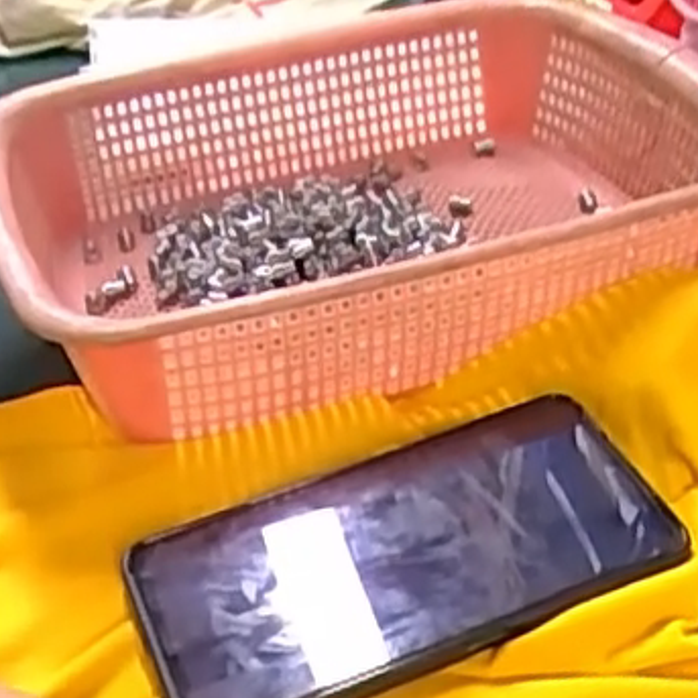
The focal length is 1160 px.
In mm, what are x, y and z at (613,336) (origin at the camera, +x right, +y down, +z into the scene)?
(91, -4, 405)

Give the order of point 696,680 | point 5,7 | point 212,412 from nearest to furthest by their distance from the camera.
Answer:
point 696,680 < point 212,412 < point 5,7

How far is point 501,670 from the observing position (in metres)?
0.334

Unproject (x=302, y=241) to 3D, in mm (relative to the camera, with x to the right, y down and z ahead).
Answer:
(-19, -44, 478)

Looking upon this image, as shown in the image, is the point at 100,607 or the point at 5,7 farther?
the point at 5,7

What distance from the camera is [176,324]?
36.0 cm

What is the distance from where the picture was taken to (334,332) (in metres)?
0.392

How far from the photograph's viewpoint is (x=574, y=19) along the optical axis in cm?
54.4

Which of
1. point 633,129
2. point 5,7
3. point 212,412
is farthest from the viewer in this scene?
point 5,7

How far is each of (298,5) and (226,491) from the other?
0.521 meters

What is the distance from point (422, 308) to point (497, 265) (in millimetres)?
29

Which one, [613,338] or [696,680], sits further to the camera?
[613,338]

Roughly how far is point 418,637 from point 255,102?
29.6cm

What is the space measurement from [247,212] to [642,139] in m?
0.174

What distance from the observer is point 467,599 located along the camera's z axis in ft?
1.120

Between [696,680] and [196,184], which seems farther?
[196,184]

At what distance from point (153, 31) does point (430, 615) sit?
0.526 meters

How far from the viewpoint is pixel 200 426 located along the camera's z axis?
40.9cm

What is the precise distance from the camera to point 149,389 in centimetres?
39.6

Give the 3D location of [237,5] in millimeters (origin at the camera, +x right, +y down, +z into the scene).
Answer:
(-77, -237, 798)

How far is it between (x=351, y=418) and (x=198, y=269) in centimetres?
12.5

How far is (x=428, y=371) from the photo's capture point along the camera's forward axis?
16.68 inches

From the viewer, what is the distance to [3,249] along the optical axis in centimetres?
39.2
